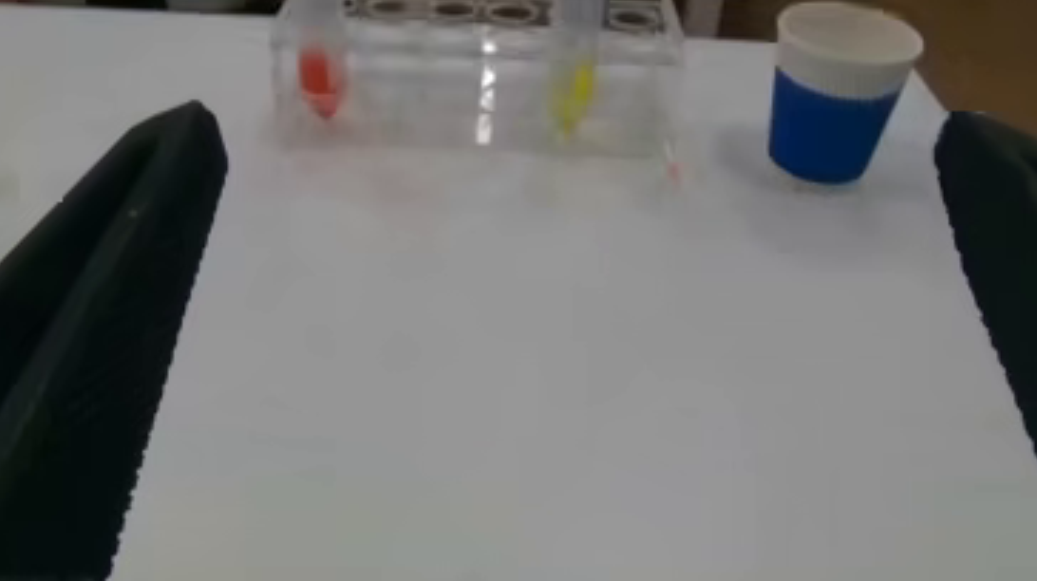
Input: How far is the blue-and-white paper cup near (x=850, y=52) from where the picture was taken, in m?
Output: about 0.523 m
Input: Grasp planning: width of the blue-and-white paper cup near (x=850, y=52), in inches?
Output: about 2.6 in
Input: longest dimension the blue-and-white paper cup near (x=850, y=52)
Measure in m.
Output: about 0.105 m
